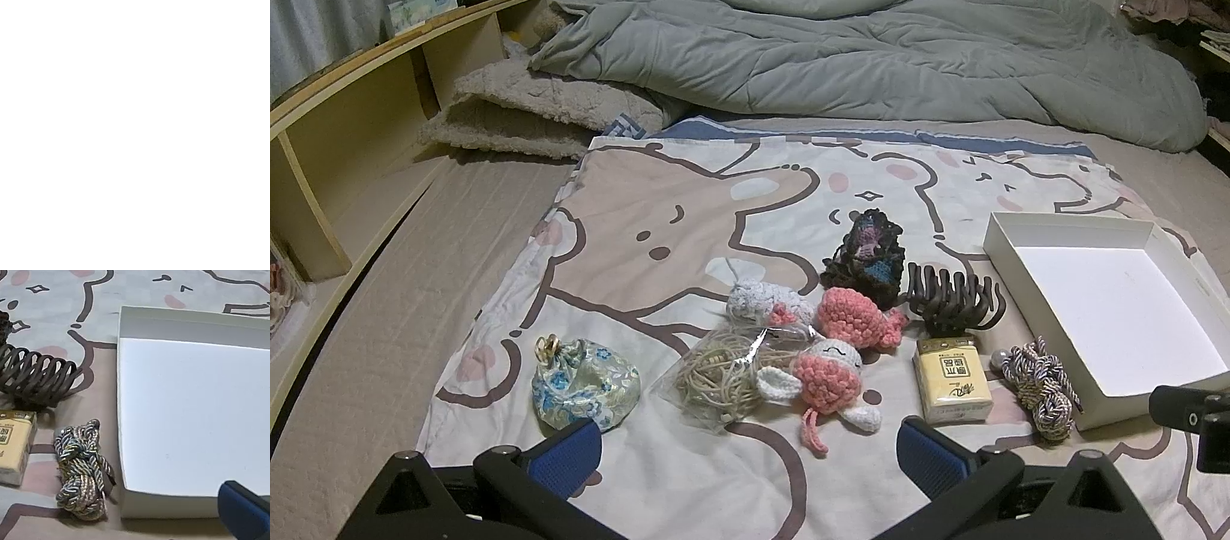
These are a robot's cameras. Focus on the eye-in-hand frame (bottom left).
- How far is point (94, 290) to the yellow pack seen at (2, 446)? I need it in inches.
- About 13.4 in
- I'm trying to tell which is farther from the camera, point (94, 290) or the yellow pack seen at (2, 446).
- Point (94, 290)
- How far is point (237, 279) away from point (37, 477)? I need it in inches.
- About 20.8 in
